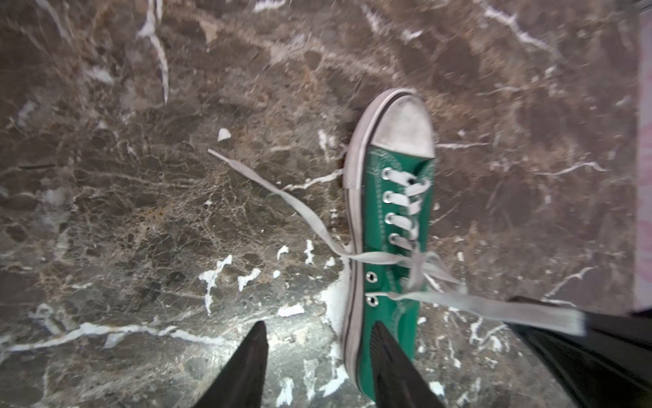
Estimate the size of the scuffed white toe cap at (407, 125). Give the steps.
Actual size ≈ 4.8 cm
Edges: (401, 153), (414, 95)
Size in pixels = √((414 − 401)² + (153 − 95)²) = 59 px
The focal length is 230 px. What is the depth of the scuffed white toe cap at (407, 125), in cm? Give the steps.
Distance = focal length × actual size ÷ size in pixels = 230 × 4.8 ÷ 59 = 18.7 cm
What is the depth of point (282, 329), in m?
0.201
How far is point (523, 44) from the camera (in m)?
0.309
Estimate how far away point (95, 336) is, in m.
0.155
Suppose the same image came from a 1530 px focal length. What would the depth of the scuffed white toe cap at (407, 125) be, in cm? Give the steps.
Distance = focal length × actual size ÷ size in pixels = 1530 × 4.8 ÷ 59 = 124.5 cm
